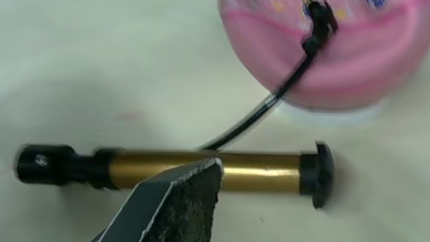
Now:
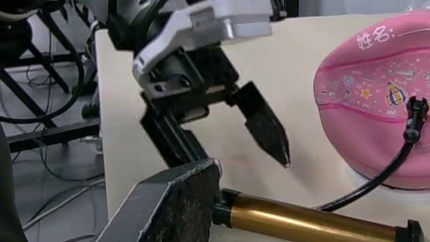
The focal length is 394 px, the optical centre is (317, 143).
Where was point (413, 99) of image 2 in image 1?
[313, 5]
